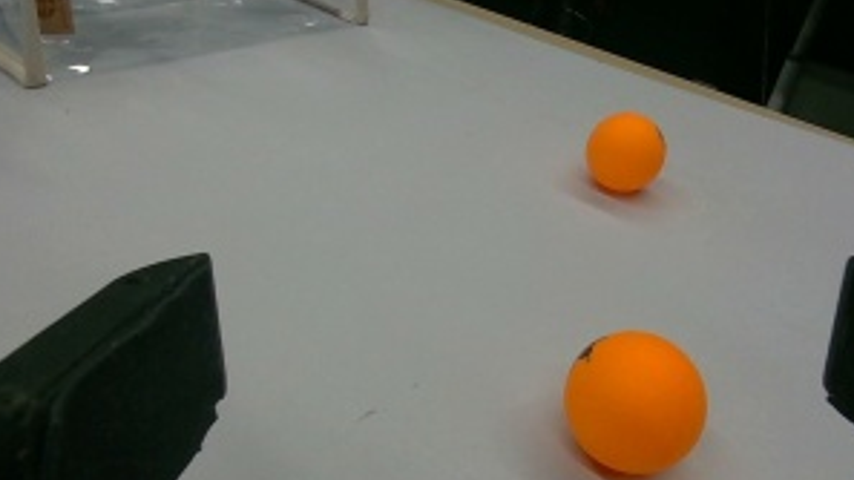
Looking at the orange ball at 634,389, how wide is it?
3.9 centimeters
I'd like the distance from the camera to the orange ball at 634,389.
16.7 centimeters
